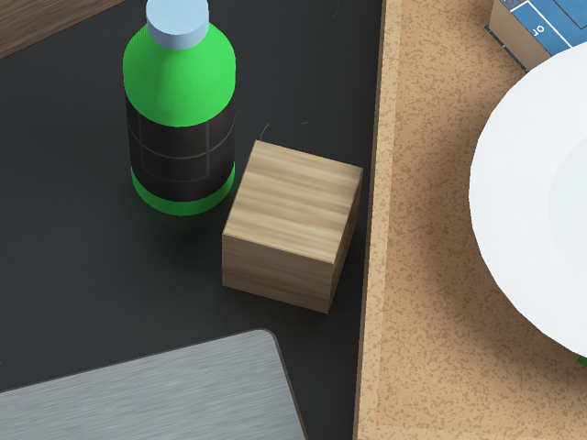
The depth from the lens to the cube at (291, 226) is 100 centimetres.
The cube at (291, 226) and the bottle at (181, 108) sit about 8 centimetres from each other.
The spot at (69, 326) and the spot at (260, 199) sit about 12 centimetres from each other.
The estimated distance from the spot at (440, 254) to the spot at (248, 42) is 17 centimetres.
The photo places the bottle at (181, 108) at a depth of 97 centimetres.
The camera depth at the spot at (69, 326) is 103 centimetres.
